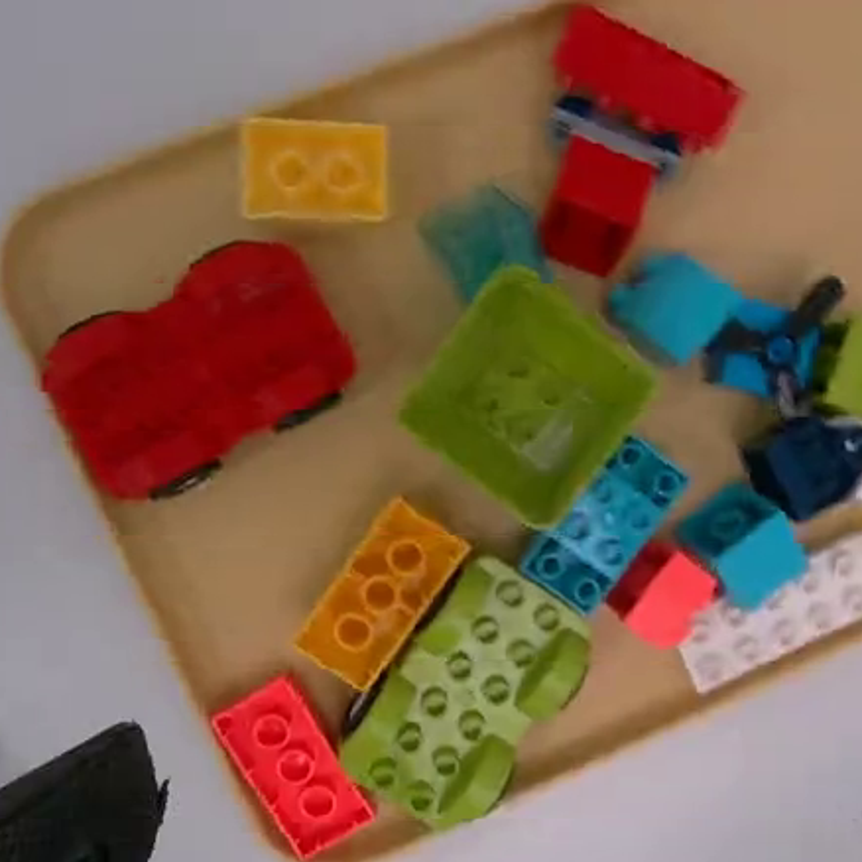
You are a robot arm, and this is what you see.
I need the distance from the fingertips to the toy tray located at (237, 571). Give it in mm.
220
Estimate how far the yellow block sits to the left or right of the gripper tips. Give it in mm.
left by 72
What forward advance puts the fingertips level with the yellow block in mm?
207
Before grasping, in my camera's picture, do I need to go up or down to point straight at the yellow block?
up
